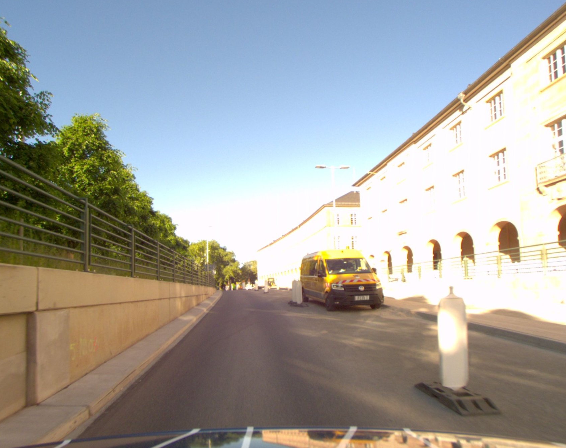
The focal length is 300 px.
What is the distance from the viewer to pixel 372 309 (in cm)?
1186

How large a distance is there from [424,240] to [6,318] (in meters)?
29.6

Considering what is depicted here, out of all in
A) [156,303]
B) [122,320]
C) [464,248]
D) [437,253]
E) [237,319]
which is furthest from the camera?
[437,253]

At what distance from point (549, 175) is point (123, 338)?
21406 mm

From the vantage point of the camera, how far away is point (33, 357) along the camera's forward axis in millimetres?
2926

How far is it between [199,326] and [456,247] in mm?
22064

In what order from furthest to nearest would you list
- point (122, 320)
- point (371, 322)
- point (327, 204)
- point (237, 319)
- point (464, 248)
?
point (327, 204) > point (464, 248) > point (237, 319) > point (371, 322) > point (122, 320)

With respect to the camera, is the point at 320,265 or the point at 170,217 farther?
the point at 170,217

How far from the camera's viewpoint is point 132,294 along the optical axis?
592 cm

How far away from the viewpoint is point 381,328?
838 cm

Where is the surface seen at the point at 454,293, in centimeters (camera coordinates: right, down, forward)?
(900, 378, 1684)

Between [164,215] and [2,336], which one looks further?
[164,215]

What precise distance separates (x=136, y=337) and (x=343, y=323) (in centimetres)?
614

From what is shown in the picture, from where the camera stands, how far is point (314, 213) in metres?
58.0

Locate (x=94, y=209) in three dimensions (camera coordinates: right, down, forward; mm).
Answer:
(-9945, -806, 15440)

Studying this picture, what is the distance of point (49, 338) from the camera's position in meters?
3.23

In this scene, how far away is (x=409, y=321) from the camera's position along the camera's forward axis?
31.3 feet

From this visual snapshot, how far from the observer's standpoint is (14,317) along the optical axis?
109 inches

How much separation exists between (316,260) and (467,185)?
16.0 m

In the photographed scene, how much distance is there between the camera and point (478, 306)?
14.2 meters

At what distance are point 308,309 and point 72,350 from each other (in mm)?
10507

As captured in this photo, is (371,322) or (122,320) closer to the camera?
(122,320)

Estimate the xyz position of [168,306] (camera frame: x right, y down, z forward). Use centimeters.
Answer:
(-347, 246, 863)
